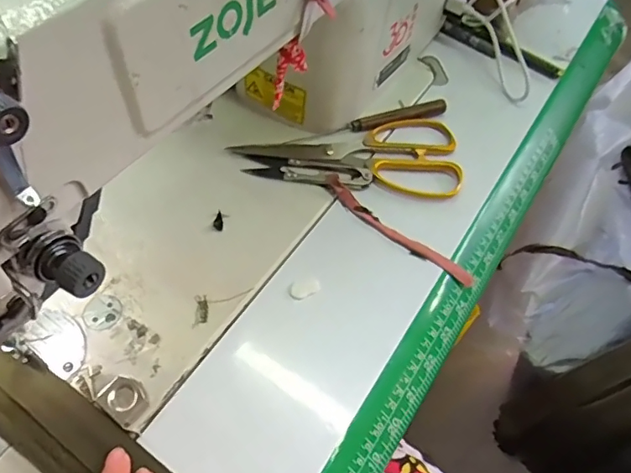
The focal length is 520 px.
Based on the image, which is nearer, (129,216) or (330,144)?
(129,216)

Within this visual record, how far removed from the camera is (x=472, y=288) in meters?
0.394

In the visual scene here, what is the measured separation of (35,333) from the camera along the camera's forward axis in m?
0.335

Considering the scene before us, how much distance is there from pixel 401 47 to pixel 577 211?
428mm

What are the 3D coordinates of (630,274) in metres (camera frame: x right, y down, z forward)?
(0.404, 0.049, 0.679)

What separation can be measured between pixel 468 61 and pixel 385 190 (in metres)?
0.179

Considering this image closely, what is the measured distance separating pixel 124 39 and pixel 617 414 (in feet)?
2.105

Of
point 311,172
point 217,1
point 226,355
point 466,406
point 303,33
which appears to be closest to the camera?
point 217,1

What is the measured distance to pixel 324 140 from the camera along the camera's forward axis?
43.7cm

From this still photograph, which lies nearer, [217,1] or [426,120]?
[217,1]

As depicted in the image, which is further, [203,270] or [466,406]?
[466,406]

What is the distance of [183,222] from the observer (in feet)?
1.258

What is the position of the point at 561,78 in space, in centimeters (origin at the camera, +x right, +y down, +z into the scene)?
(23.8, -15.3, 51.1)

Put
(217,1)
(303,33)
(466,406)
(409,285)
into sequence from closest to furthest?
(217,1) → (303,33) → (409,285) → (466,406)

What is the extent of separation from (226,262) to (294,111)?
144 millimetres

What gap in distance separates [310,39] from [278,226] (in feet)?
0.443

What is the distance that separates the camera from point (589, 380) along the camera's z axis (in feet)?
2.025

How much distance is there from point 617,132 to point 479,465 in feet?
1.700

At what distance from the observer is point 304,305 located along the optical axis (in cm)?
35.8

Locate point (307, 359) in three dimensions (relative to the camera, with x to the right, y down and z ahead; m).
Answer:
(-0.005, 0.079, 0.339)

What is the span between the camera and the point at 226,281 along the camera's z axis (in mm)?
365

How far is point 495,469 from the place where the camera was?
2.531ft

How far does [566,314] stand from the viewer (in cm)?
65.8
